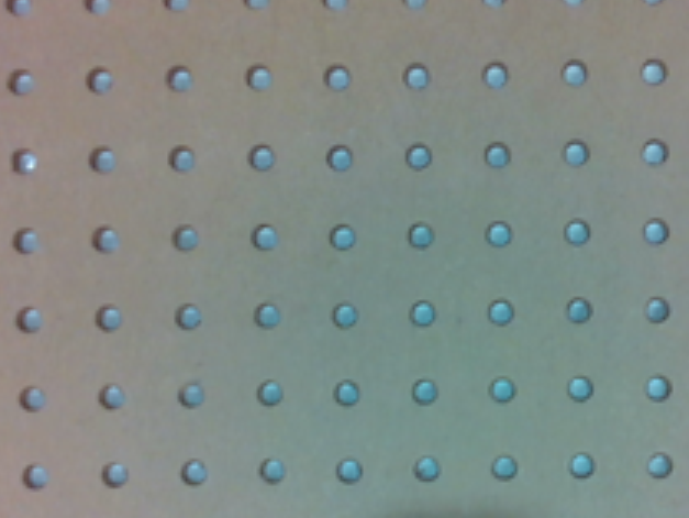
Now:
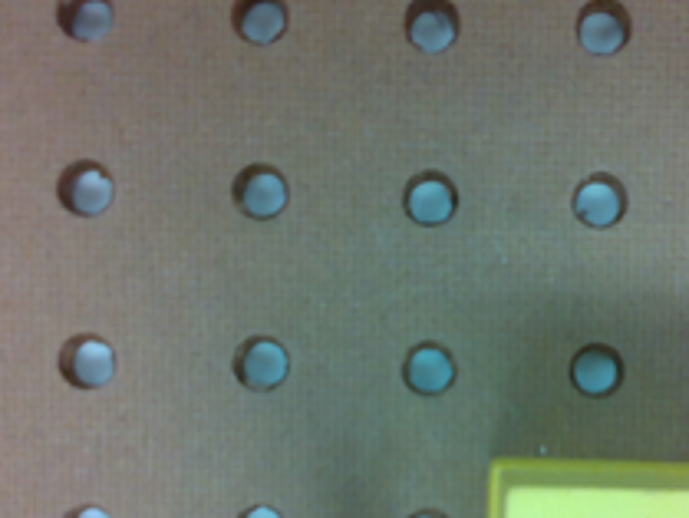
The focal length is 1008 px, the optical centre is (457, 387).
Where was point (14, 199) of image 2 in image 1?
[162, 479]
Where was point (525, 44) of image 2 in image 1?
[390, 400]
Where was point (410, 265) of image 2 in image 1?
[341, 501]
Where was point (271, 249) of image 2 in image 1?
[278, 496]
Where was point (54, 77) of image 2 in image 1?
[178, 424]
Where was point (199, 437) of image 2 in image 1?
out of view
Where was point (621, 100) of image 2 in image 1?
[435, 424]
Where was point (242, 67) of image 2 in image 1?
[262, 416]
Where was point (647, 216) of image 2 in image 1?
[449, 475]
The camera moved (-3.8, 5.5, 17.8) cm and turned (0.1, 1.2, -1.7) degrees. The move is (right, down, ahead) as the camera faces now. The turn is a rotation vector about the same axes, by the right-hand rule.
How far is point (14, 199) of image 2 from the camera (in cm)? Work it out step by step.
Same point in image 1: (162, 479)
Lens distortion: small
Without the rotation = (162, 479) rotated by (-0.1, -1.2, 1.7) degrees = (136, 472)
Disparity in y = 472 − 199 = 273 px
Pixels from centre = 472 − 387 = 85 px
Depth = (focal length × move down − pixels from centre × move ahead) ÷ disparity = (1008 × 5.5 − 85 × 17.8) ÷ 273 = (5544 − 1513) ÷ 273 = 4031 ÷ 273 = 14.8 cm
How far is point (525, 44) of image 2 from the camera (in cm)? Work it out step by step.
Same point in image 1: (390, 400)
Lens distortion: small
Without the rotation = (390, 400) rotated by (-0.1, -1.2, 1.7) degrees = (368, 399)
Disparity in y = 399 − 44 = 355 px
Pixels from centre = 399 − 387 = 12 px
Depth = (focal length × move down − pixels from centre × move ahead) ÷ disparity = (1008 × 5.5 − 12 × 17.8) ÷ 355 = (5544 − 213.6) ÷ 355 = 5330.4 ÷ 355 = 15.0 cm
